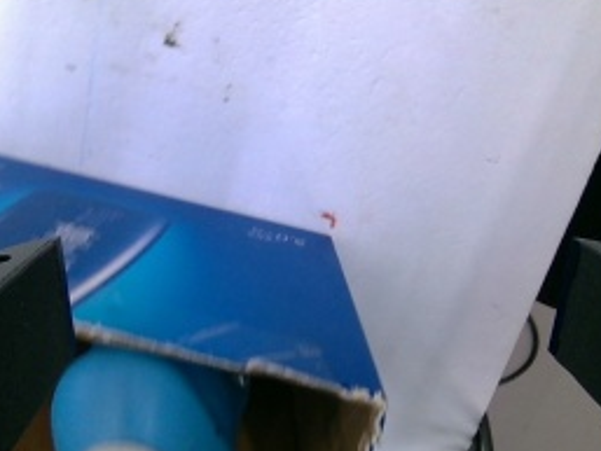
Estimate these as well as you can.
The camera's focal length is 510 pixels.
- the blue bottle near (146, 426) ↔ the surface at (249, 363) distance: 1.4 in
- the blue bottle near (146, 426) depth estimate: 5.7 in
- the surface at (206, 269) depth estimate: 8.2 in
- the surface at (349, 148) depth from viewpoint: 11.8 in
- the surface at (445, 414) camera depth: 14.1 in
